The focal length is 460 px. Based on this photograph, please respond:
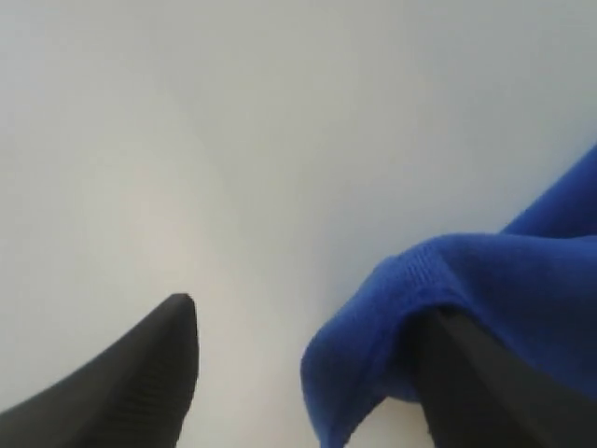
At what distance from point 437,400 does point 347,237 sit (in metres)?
0.081

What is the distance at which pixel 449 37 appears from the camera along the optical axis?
0.540 feet

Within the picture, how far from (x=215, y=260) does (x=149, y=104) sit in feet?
0.212

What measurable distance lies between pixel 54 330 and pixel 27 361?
0.018 meters

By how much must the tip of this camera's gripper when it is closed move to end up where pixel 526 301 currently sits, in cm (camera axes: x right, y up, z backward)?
(6.3, 0.4, -1.1)

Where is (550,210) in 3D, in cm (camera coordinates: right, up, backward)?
(8.2, -0.2, -15.1)

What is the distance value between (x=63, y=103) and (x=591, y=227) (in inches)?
7.42

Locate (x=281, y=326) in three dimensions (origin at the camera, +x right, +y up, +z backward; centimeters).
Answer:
(-0.6, -4.8, -17.9)

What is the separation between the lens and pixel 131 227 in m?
0.179

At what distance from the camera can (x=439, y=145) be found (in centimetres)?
16.9

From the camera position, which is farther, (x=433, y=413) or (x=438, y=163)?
(x=438, y=163)

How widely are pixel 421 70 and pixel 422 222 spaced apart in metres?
0.055

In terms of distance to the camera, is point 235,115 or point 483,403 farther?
point 235,115

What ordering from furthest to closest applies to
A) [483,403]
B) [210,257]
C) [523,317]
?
[210,257], [523,317], [483,403]

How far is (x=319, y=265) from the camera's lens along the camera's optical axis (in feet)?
0.578

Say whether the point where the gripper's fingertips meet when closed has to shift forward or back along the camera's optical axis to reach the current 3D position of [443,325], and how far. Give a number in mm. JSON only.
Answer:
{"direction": "back", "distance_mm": 23}

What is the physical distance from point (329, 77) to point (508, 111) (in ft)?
0.215

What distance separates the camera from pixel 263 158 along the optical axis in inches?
6.82

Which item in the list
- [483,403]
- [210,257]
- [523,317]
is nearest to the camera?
[483,403]

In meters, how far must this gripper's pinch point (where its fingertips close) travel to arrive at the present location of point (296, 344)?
0.064

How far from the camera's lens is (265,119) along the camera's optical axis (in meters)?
0.172

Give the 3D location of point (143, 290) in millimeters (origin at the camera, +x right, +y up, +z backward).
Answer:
(-61, -34, -182)

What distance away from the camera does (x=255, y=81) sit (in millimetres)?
170

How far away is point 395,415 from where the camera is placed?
17.5cm

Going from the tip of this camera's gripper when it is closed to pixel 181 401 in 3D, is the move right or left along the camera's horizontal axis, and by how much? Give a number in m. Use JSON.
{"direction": "left", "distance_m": 0.028}

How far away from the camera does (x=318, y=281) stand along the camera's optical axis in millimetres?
177
